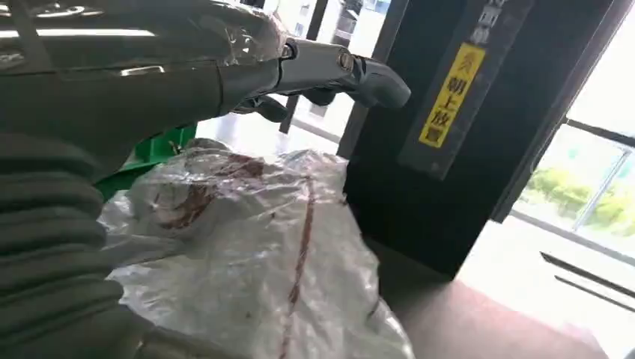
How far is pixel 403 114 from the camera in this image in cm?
25.9

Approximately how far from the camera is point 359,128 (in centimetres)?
27.8

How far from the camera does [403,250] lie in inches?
11.42

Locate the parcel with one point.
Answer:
(263, 262)
